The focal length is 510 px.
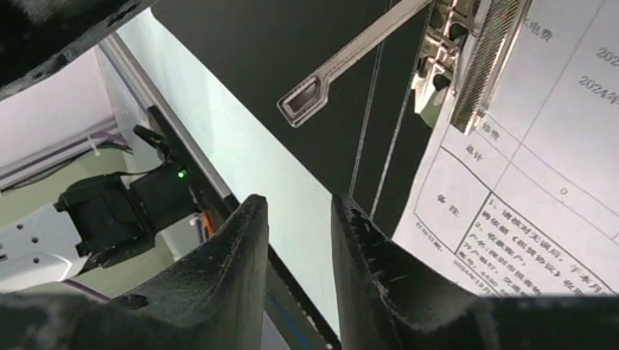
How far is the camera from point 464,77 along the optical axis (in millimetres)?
169

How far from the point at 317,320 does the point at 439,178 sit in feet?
0.914

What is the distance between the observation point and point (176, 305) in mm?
71

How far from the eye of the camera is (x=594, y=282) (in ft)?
0.560

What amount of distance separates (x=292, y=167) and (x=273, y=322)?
28.4cm

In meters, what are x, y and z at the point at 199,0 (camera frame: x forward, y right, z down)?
(0.323, -0.071, -0.113)

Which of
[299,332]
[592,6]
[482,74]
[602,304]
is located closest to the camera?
[602,304]

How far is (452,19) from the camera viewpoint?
16.4 cm

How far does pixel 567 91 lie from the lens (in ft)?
0.468

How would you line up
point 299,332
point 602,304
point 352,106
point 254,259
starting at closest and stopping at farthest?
point 602,304 < point 254,259 < point 352,106 < point 299,332

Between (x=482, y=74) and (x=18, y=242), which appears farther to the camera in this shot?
(x=18, y=242)

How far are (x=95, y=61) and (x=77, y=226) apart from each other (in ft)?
1.236

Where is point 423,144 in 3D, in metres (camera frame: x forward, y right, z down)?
(0.211, 0.047, -0.013)

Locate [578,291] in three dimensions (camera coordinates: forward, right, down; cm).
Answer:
(17.9, 9.2, 4.0)

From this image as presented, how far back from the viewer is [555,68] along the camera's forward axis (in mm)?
142

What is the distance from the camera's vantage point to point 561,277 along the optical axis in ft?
0.596

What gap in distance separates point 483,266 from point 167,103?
408mm

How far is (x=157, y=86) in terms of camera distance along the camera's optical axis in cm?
54.1

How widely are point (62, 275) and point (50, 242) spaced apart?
3.4 cm

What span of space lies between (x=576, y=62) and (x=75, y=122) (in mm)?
839

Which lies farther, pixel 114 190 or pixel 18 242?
pixel 114 190

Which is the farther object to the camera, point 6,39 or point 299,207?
point 299,207

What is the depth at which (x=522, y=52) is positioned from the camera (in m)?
0.148
